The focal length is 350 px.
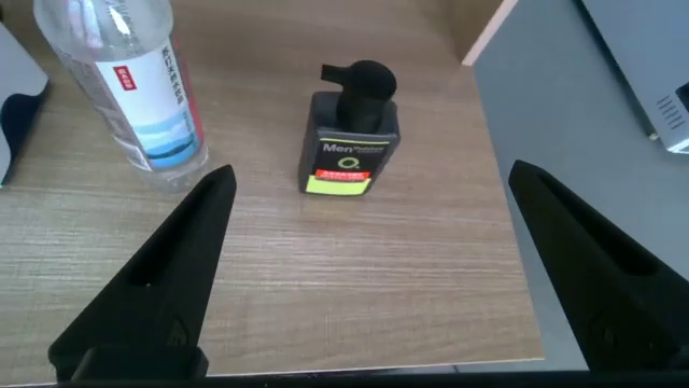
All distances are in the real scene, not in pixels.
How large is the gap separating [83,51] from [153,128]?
6.4 centimetres

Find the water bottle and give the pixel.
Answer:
(123, 80)

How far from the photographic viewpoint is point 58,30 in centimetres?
15.8

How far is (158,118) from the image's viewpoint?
0.215 m

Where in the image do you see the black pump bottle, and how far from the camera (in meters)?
(350, 146), 0.259 meters

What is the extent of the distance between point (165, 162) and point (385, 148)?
0.164 meters

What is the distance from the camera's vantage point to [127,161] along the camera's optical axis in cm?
30.1

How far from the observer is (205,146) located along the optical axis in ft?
0.958

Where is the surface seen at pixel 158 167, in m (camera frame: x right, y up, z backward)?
(-0.139, 0.019, -0.262)

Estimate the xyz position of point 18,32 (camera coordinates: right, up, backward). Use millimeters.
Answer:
(-305, 150, -327)

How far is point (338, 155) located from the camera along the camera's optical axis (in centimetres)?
26.9

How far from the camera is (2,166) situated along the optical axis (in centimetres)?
26.8

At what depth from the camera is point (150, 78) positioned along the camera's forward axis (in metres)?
0.187

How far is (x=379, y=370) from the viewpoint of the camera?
0.277 meters
